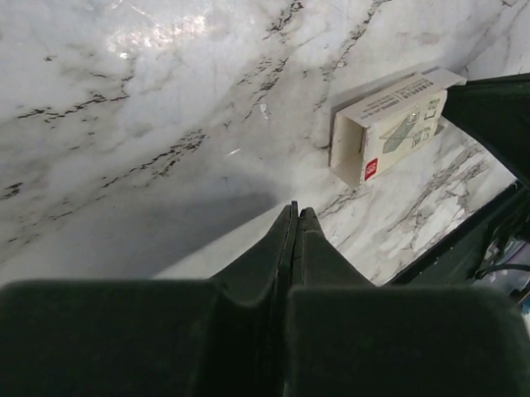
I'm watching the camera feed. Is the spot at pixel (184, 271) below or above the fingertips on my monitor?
The spot at pixel (184, 271) appears below the fingertips in the picture.
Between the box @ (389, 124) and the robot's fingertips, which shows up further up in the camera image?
The box @ (389, 124) is further up in the camera image.
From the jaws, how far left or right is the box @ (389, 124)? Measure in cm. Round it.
I'd say 4 centimetres to the right.
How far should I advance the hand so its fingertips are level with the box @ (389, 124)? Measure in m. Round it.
I'd say 0.03 metres.
